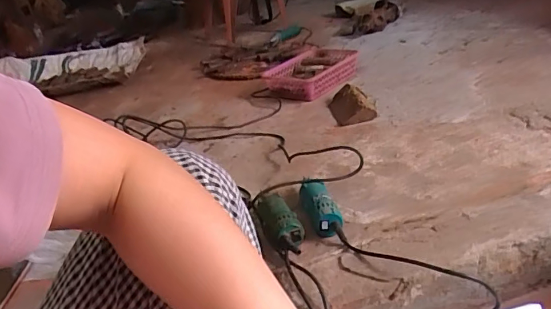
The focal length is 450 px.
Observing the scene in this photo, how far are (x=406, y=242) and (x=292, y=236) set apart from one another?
0.189 m

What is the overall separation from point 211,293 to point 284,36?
2599 mm

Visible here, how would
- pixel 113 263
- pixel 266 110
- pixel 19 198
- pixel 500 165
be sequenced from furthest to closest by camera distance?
pixel 266 110 > pixel 500 165 > pixel 113 263 > pixel 19 198

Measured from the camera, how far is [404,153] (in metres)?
1.101

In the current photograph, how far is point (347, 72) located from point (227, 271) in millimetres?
1603

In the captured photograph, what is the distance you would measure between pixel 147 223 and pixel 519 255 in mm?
613

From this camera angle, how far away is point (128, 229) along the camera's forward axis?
288 millimetres

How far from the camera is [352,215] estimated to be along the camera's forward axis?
88.0 cm

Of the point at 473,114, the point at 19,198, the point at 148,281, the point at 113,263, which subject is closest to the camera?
the point at 19,198

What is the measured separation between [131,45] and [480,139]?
1689 mm

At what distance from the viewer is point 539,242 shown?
0.683 meters

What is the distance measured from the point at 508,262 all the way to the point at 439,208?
0.164 m

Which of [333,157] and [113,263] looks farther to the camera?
[333,157]

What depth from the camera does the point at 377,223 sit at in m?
0.817

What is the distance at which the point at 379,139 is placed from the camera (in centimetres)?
122.3

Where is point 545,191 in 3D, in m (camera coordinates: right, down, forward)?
(0.468, 0.064, 0.782)

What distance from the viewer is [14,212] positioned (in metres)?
0.223

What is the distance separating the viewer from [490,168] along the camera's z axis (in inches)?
38.86

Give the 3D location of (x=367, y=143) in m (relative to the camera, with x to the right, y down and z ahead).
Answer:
(0.246, -0.028, 1.208)

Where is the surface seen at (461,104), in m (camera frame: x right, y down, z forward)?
(0.556, -0.148, 1.360)

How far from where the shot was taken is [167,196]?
0.288 metres

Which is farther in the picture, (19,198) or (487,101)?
(487,101)

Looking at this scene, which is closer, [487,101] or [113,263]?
[113,263]
